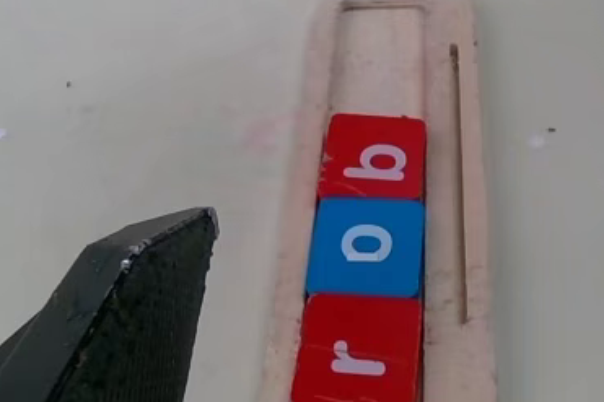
Which would take more wrapping paper to cover completely, the blue block at x=367, y=241 or the wooden tray at x=402, y=59?
Answer: the wooden tray
If you wanted to hide one of these under the other, which would go on top, the blue block at x=367, y=241 or the wooden tray at x=402, y=59?
Answer: the wooden tray
